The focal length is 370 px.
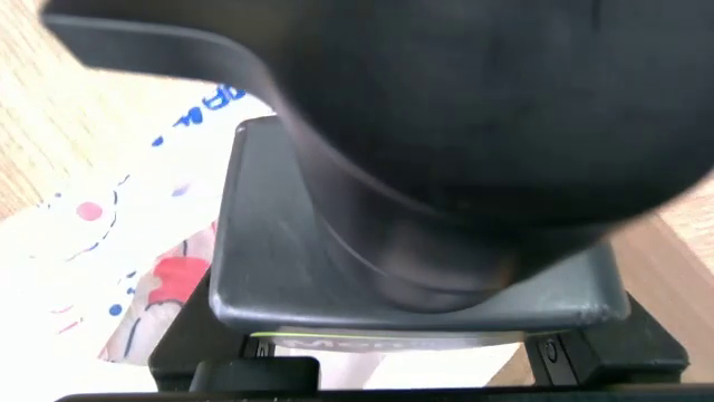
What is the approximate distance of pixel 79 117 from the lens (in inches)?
9.36

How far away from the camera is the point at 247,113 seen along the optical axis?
9.48 inches

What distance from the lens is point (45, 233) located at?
0.574ft

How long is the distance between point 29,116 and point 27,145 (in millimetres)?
20

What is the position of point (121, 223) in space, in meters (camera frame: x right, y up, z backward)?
(-0.132, -0.013, -0.203)

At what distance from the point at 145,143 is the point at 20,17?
146 millimetres

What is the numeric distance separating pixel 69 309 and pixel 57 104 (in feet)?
0.445

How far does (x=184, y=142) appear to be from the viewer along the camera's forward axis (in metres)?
0.222

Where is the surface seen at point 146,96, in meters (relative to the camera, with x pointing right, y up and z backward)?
(-0.147, 0.074, -0.255)

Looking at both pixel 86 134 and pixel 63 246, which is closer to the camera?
pixel 63 246

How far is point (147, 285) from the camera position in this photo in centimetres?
21.3

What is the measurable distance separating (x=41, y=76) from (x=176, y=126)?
10.9 cm

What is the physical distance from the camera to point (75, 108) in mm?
239

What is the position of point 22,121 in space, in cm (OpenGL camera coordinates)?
(-21.1, 5.1, -22.8)

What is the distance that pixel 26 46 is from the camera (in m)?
0.241

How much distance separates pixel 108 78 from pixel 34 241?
0.132 metres

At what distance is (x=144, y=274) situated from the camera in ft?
0.698

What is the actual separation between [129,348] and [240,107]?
6.34 inches

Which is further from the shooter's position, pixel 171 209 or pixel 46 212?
pixel 171 209

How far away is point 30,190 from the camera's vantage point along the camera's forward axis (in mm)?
218
